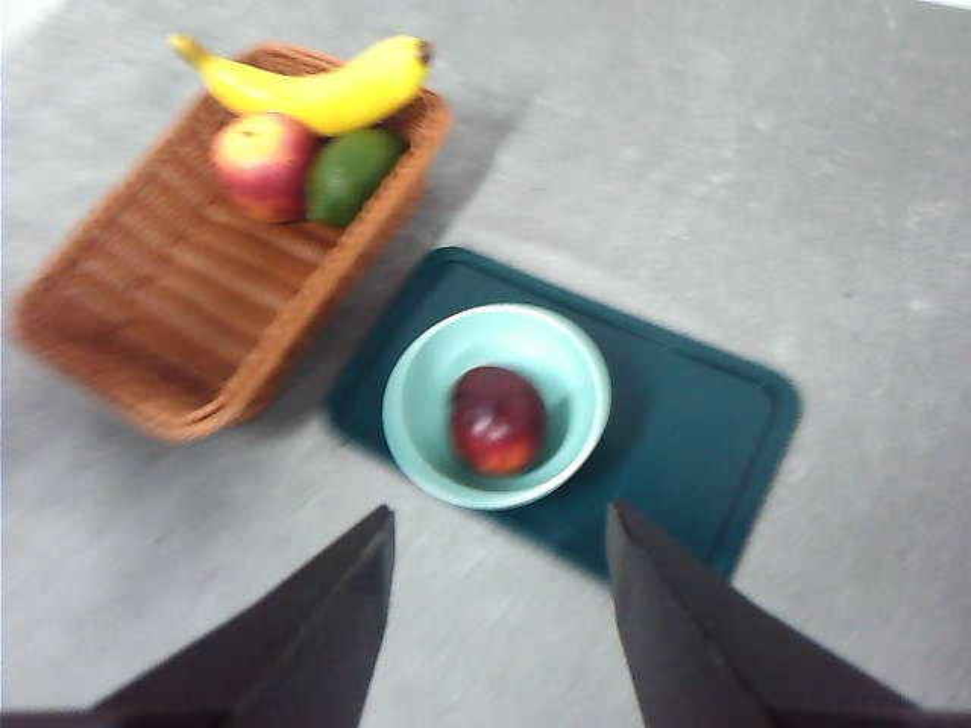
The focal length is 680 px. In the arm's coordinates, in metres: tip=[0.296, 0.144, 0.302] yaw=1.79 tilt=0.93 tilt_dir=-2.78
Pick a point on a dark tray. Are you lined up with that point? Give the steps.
Dark tray: at (692, 417)
Going straight down, the gripper lands at: (594, 691)
Offset right in the picture ≈ 0.069 m
Offset up in the picture ≈ 0.148 m
Picture right, in the arm's axes = (cos(yaw), sin(yaw)) = (cos(1.79), sin(1.79)) = (-0.217, 0.976)
Picture up, in the arm's axes = (-sin(yaw), cos(yaw)) = (-0.976, -0.217)
Move = offset right × picture right + offset up × picture up = 0.069 × (-0.217, 0.976) + 0.148 × (-0.976, -0.217) = (-0.159, 0.035) m
Goal = tip + move = (0.296, 0.144) + (-0.159, 0.035) = (0.137, 0.179) m
Length of the move = √((-0.159)² + 0.035²) = 0.163 m
Lined up (within 0.02 m)? 0.163 ≥ 0.02, so no
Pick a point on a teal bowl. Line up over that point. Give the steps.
Teal bowl: at (422, 398)
Going straight down, the gripper lands at: (594, 691)
Offset right in the picture ≈ -0.089 m
Offset up in the picture ≈ 0.154 m
Picture right, in the arm's axes = (cos(yaw), sin(yaw)) = (cos(1.79), sin(1.79)) = (-0.217, 0.976)
Picture up, in the arm's axes = (-sin(yaw), cos(yaw)) = (-0.976, -0.217)
Move = offset right × picture right + offset up × picture up = -0.089 × (-0.217, 0.976) + 0.154 × (-0.976, -0.217) = (-0.131, -0.120) m
Goal = tip + move = (0.296, 0.144) + (-0.131, -0.120) = (0.165, 0.024) m
Length of the move = √((-0.131)² + (-0.120)²) = 0.178 m
Lined up before the move (within 0.02 m)? 0.178 ≥ 0.02, so no
